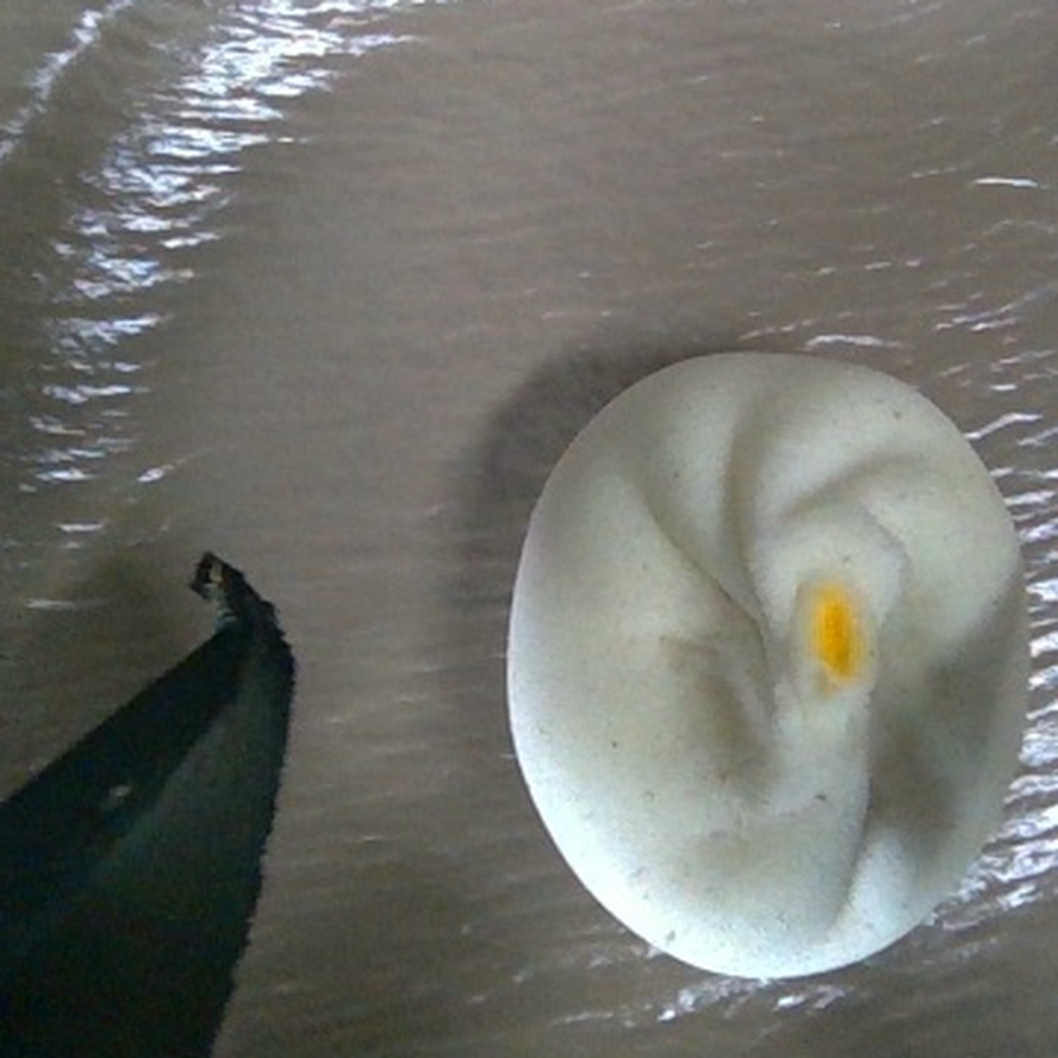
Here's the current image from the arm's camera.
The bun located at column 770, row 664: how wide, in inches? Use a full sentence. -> The physical width of the bun located at column 770, row 664 comes out to 1.8 inches.
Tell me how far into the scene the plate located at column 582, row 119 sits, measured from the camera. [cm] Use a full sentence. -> The range from the camera to the plate located at column 582, row 119 is 12.6 centimetres.
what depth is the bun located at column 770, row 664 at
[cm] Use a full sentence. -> The bun located at column 770, row 664 is at a depth of 9.7 centimetres.
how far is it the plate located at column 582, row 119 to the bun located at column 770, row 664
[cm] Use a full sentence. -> A string stretched from the plate located at column 582, row 119 to the bun located at column 770, row 664 would measure 6.2 centimetres.
